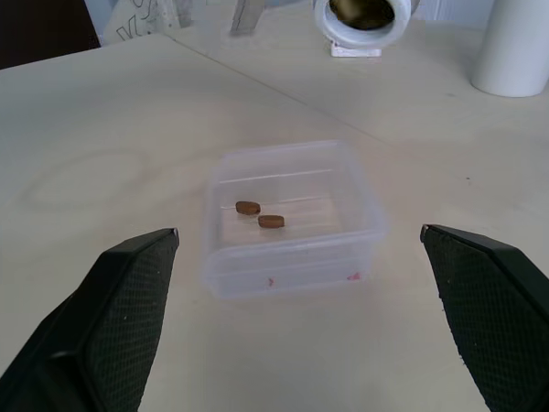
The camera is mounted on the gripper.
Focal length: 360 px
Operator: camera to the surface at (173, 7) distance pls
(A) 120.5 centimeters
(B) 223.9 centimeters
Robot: (A)
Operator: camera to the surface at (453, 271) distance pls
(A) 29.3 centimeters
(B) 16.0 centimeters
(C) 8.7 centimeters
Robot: (C)
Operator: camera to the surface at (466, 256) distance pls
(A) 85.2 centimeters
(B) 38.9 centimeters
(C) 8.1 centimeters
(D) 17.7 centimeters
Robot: (C)
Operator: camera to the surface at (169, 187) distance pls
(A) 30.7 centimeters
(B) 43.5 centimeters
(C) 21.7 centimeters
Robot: (A)
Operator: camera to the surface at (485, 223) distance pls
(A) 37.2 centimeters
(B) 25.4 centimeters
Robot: (B)
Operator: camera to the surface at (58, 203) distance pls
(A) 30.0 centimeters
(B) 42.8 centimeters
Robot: (A)
